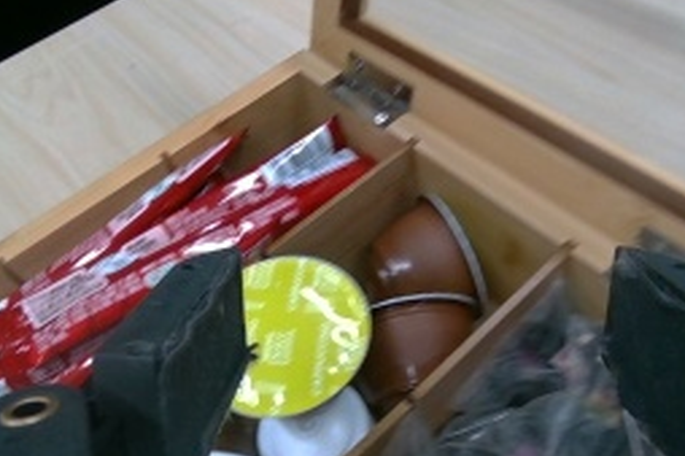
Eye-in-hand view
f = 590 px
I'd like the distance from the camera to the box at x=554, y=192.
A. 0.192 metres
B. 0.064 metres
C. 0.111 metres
A
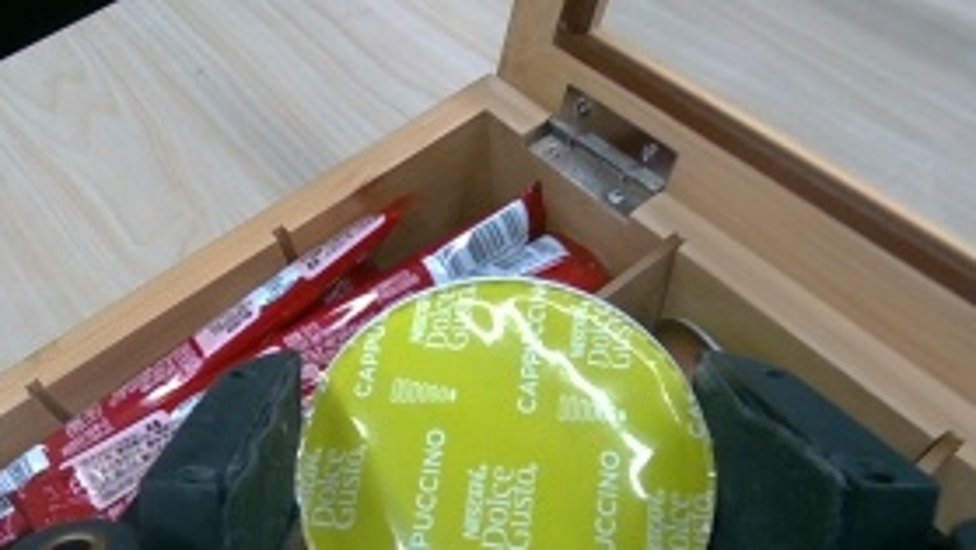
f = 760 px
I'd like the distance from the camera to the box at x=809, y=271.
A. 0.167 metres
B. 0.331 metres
A
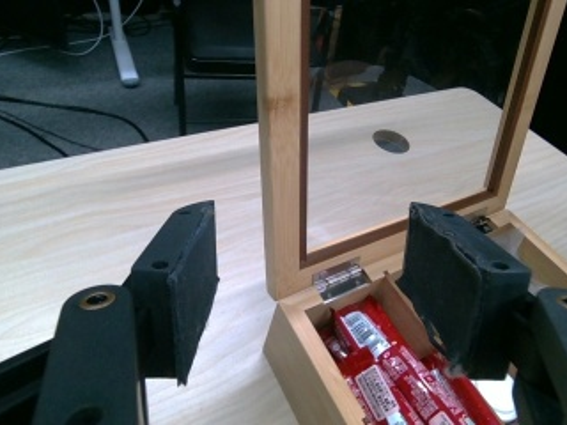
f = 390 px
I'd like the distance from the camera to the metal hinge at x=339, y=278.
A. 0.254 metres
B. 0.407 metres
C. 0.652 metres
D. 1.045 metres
A
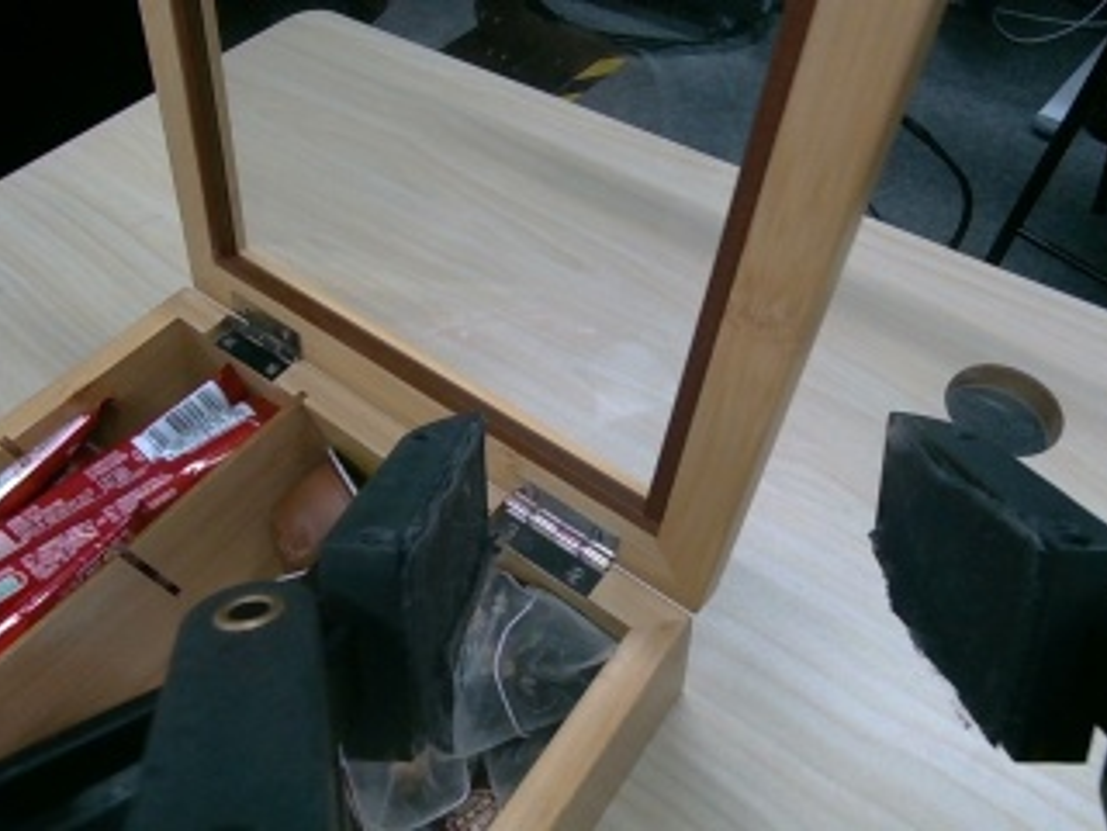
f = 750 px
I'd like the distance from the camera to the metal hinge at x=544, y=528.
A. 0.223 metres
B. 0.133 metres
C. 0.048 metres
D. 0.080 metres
A
